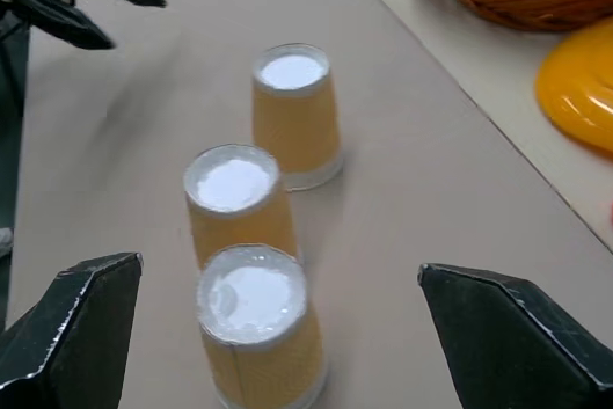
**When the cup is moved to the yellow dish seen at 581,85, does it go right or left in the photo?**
right

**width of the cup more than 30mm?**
yes

